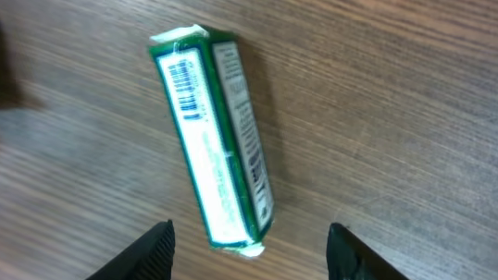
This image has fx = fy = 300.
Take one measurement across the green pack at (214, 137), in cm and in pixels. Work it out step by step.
Actual size ≈ 9.8 cm
Edge pixels: (189, 27), (241, 253)
Size in pixels = sqrt((241 - 189)^2 + (253 - 27)^2) = 232 px
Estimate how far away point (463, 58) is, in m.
0.13
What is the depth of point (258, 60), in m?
0.14
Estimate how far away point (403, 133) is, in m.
0.14
